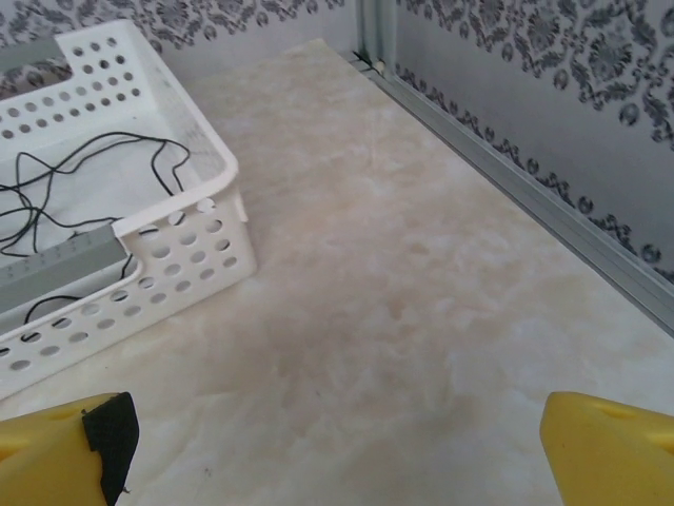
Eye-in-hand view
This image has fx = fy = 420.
Is the white basket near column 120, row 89 leftward or rightward of the gripper?

left

Is the grey handle near column 19, row 55 leftward or rightward of the gripper?

left

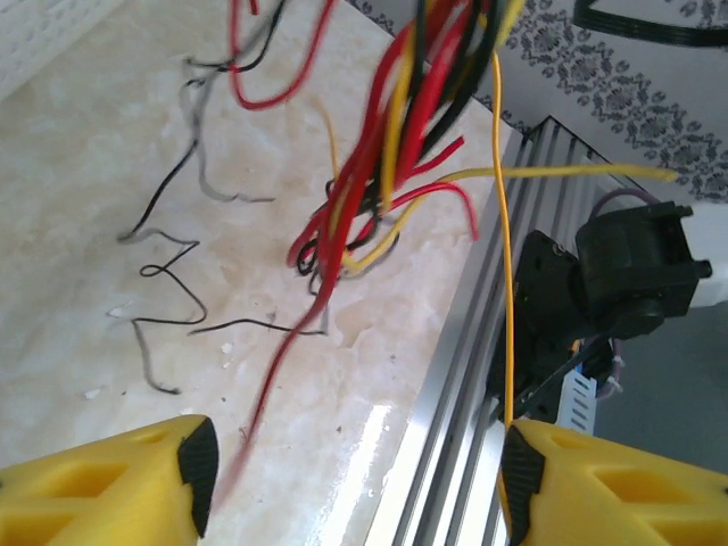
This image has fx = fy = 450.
Is the white basket near column 39, row 29 leftward or rightward of the gripper?

left

